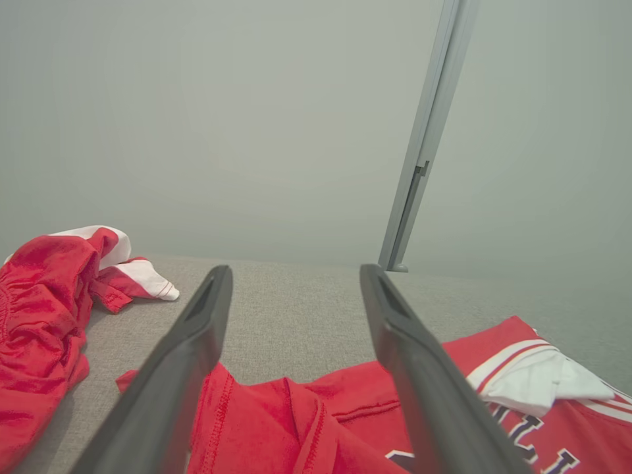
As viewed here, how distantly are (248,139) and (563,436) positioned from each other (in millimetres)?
631

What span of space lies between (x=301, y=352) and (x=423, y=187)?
0.57 m

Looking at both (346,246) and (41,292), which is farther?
(346,246)

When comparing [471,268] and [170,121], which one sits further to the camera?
[471,268]

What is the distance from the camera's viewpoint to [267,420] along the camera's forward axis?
8.40 inches

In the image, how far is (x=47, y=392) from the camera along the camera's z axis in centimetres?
20.1

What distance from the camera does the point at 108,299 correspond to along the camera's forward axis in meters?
0.31

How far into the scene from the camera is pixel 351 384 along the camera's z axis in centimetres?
26.3

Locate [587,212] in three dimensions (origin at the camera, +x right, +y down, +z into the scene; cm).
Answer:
(68.1, -6.0, 82.6)

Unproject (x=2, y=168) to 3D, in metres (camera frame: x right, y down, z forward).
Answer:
(-0.647, -0.141, 0.625)

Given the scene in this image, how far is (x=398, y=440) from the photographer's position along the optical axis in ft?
0.77

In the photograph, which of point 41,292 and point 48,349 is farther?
point 41,292

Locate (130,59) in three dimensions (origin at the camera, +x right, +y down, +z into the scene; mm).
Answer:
(-343, -329, 575)

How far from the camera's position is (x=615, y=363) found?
358mm

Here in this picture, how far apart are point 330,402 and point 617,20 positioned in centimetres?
92.3

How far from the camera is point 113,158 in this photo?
2.111 feet

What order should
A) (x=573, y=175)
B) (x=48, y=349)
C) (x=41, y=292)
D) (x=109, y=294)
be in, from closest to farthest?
1. (x=48, y=349)
2. (x=41, y=292)
3. (x=109, y=294)
4. (x=573, y=175)

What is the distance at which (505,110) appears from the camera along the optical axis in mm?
704

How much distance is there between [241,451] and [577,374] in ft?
0.92

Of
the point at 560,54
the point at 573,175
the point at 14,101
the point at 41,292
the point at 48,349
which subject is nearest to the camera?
the point at 48,349

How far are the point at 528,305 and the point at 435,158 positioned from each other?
38.6 cm

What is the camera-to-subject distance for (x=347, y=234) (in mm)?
775

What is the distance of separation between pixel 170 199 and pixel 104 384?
513 mm
